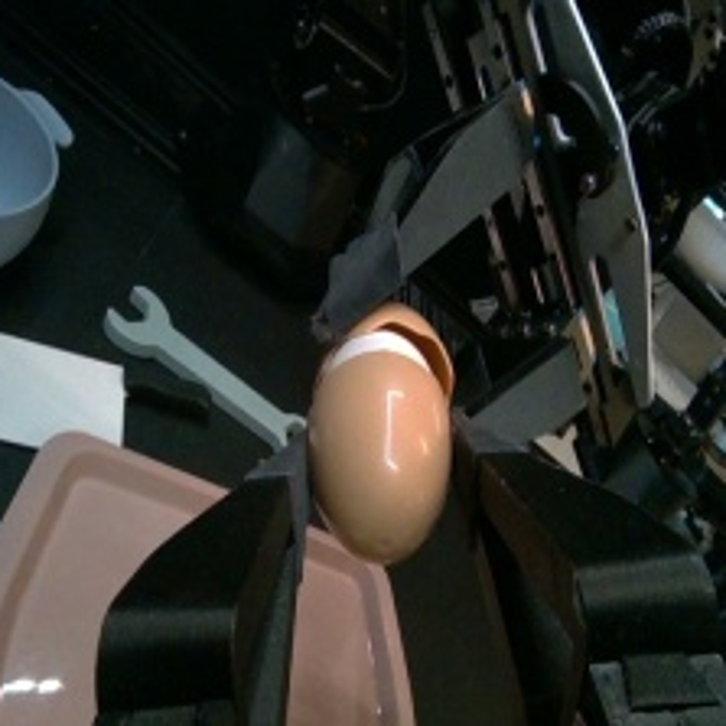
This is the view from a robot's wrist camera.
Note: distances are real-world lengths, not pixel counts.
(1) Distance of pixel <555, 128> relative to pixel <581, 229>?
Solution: approximately 2.6 cm
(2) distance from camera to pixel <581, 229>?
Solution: approximately 16.7 cm
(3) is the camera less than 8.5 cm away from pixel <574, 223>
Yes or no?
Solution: no
